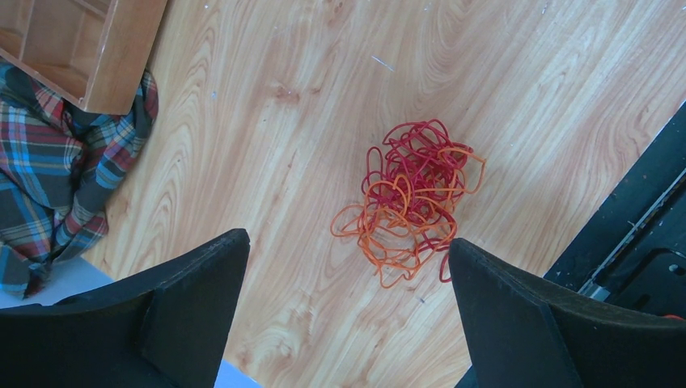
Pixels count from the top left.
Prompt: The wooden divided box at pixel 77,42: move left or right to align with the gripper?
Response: right

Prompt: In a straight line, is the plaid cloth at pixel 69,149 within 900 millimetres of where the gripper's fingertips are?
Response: yes

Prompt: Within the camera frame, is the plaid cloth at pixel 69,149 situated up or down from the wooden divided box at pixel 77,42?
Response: down

